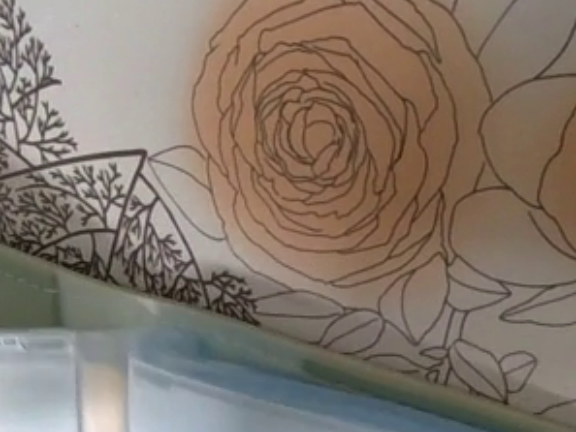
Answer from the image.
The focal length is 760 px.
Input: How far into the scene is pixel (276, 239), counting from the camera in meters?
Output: roughly 0.103 m
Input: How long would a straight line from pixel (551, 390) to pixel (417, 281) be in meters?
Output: roughly 0.021 m
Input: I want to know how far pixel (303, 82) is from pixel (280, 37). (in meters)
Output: roughly 0.006 m
